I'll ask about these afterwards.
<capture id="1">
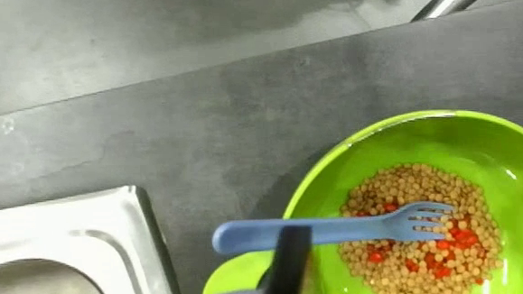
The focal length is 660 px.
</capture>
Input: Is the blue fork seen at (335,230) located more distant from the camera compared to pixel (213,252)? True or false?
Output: false
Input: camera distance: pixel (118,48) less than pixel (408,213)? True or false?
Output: false
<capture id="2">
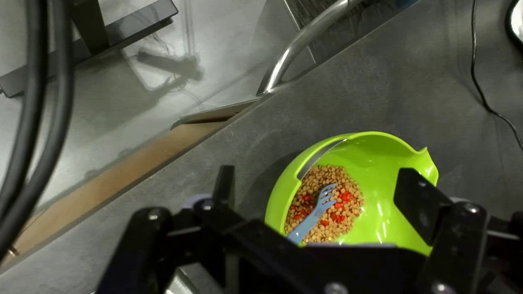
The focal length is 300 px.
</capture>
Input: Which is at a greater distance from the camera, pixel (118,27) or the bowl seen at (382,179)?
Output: pixel (118,27)
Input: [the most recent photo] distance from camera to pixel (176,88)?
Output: approx. 109.9 centimeters
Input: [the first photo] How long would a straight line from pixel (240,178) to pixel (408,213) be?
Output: approx. 11.2 centimeters
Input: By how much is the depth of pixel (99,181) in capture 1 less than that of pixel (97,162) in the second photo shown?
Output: 57.7 centimeters
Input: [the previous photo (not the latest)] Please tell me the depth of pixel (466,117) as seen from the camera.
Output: approx. 34.4 centimeters
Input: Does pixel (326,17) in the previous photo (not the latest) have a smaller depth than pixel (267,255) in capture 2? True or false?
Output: false
